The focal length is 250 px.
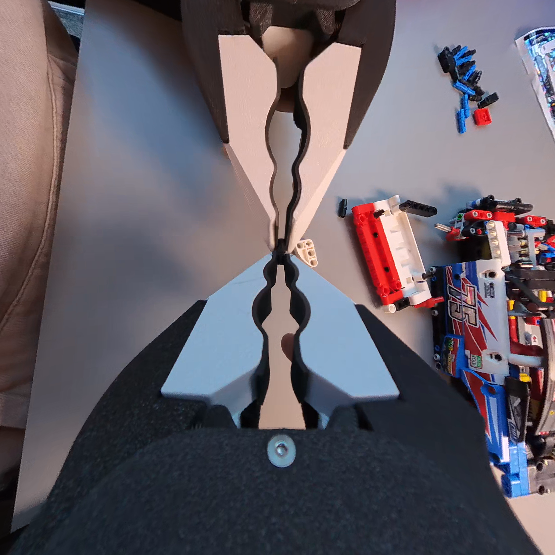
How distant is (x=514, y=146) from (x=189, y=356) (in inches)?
15.24

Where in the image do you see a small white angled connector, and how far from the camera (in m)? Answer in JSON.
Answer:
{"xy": [308, 252], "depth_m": 0.209}

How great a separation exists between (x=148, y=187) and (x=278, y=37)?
129mm

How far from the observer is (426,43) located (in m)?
0.254

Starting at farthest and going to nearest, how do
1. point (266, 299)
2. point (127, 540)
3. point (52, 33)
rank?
point (52, 33)
point (266, 299)
point (127, 540)

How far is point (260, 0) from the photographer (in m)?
0.101

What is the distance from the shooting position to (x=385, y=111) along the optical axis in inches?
9.31

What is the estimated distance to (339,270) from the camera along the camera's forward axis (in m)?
0.214

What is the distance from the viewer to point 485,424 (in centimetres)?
18.0

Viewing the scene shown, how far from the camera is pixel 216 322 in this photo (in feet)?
0.284

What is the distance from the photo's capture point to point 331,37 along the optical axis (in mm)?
114

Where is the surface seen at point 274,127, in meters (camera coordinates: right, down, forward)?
(-0.002, -0.129, 0.212)

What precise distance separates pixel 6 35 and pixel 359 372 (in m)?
0.246

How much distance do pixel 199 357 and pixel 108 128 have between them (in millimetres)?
202

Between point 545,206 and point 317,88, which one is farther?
point 545,206

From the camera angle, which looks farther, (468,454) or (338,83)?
(338,83)

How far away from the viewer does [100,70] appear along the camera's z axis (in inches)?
7.40

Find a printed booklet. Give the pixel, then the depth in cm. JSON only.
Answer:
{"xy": [548, 90], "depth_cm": 27.9}

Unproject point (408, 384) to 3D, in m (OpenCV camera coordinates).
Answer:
(0.036, 0.029, 0.065)
